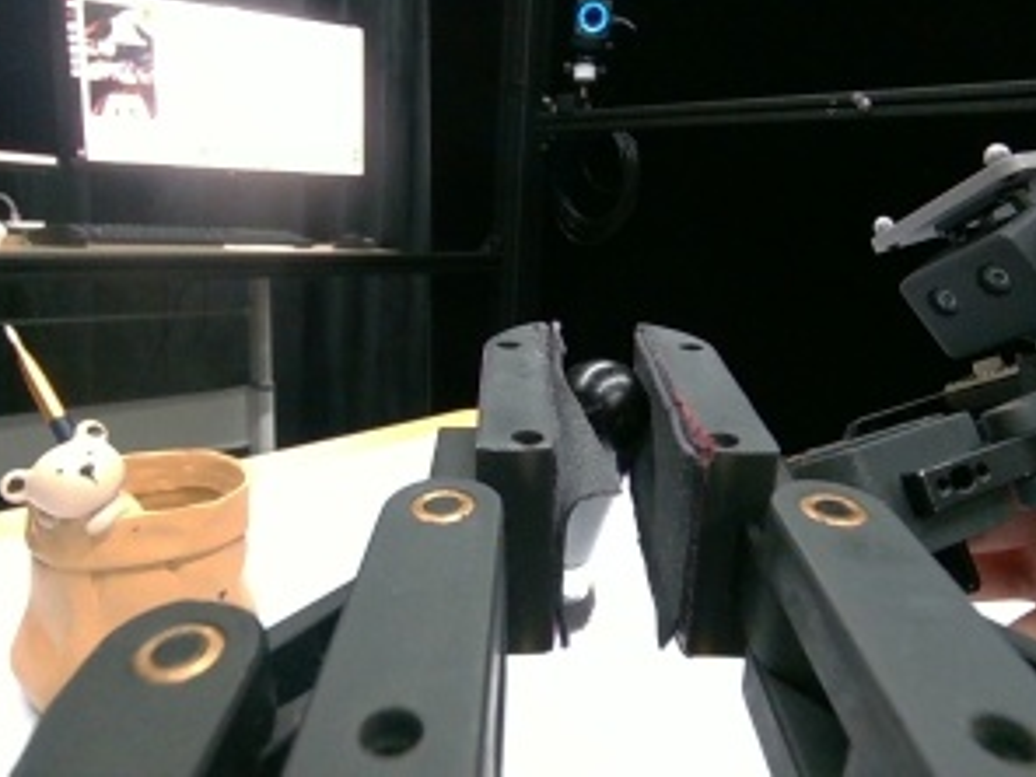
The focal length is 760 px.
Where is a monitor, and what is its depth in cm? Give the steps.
Position in the image: (215, 85)
Opposite edges: (70, 71), (360, 85)
Size in pixels = √((360 - 70)² + (85 - 71)²) = 290 px
Actual size ≈ 63.5 cm
Depth = focal length × actual size / size in pixels = 760 × 63.5 / 290 = 166.4 cm
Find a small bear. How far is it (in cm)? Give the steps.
Position in the image: (71, 481)
Opposite edges: (48, 454), (102, 531)
Size in pixels = √((102 - 48)² + (531 - 454)²) = 94 px
Actual size ≈ 3.1 cm
Depth = focal length × actual size / size in pixels = 760 × 3.1 / 94 = 25.1 cm
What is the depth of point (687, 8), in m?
1.46
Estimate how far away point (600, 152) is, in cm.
161.1
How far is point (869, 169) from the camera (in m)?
1.19
